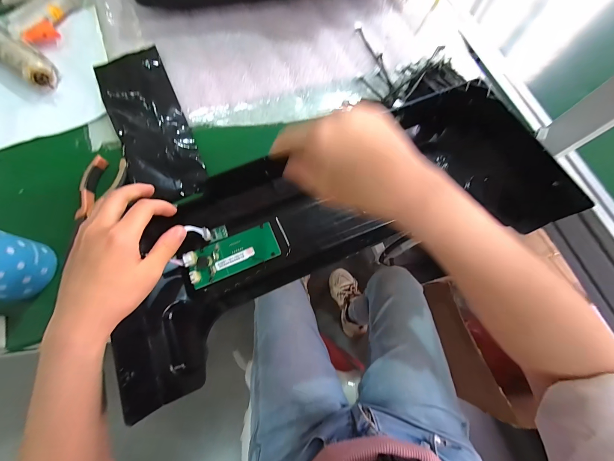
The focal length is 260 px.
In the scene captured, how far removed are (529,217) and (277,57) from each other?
437 mm

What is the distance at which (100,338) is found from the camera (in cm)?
21.4

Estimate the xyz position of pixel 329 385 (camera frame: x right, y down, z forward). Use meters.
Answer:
(0.043, 0.289, 0.487)

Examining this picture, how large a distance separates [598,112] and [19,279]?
678 mm

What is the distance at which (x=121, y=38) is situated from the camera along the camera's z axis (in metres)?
0.440

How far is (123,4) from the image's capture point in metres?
0.455

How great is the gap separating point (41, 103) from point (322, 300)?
3.119 ft

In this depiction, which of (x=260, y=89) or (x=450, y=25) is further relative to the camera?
(x=450, y=25)

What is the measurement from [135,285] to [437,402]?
0.505 metres

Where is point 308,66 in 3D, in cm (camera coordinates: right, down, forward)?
(0.3, -26.7, 42.5)

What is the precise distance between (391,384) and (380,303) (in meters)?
0.160

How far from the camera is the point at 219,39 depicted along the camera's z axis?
17.30 inches

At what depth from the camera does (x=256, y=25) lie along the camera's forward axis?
1.512 feet

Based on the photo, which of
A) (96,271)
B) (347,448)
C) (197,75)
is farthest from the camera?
(197,75)

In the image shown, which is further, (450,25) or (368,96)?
(450,25)

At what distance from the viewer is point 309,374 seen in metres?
0.485

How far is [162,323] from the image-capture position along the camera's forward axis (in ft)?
0.972

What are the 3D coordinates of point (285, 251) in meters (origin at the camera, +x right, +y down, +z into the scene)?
(-0.027, 0.026, 0.331)

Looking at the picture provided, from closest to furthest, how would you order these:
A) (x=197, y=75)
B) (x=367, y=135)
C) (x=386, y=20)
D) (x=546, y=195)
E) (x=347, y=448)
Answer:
(x=367, y=135)
(x=546, y=195)
(x=347, y=448)
(x=197, y=75)
(x=386, y=20)

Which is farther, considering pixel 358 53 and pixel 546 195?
pixel 358 53

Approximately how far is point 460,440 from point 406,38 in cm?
69.1

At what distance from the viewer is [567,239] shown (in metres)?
0.427

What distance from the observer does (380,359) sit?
0.521m
